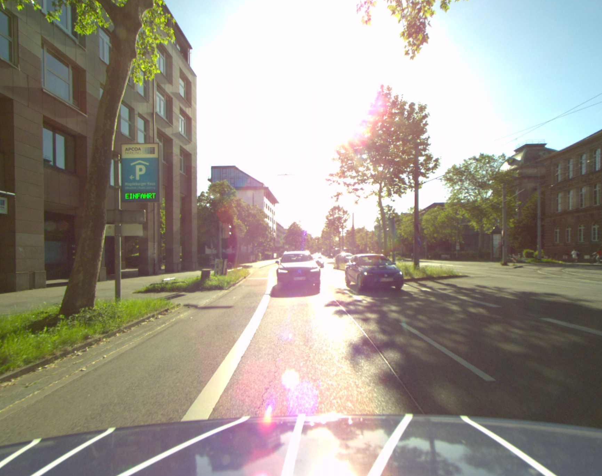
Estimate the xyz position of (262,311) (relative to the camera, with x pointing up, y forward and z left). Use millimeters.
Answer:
(-2191, 9252, 1144)

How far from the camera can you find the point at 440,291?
12.5 metres

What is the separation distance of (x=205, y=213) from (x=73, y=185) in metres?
22.5

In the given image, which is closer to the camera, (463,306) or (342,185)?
(463,306)

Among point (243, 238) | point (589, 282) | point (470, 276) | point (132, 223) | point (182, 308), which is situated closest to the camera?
point (132, 223)

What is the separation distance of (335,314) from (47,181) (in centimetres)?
1399

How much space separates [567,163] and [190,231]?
176 ft

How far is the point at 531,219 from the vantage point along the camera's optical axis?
177 feet

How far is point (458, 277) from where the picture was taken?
17044 mm

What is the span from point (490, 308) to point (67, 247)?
69.0 feet

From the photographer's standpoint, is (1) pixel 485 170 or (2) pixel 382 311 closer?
(2) pixel 382 311

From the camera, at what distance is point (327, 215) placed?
67959 mm

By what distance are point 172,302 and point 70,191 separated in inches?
360

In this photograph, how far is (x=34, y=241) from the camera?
42.1 feet

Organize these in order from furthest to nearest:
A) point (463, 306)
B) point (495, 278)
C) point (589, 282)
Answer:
point (495, 278), point (589, 282), point (463, 306)

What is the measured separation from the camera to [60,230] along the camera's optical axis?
17809 mm

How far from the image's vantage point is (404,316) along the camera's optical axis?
799cm

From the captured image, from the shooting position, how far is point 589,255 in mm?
39294

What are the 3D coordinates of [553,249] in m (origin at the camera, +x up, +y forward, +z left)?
(-1.82, 48.88, -39.00)

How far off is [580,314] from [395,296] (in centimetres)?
524

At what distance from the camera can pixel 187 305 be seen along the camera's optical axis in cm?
1047

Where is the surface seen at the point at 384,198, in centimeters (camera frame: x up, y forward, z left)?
(311, 2541, -664)

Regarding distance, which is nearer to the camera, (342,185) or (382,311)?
(382,311)
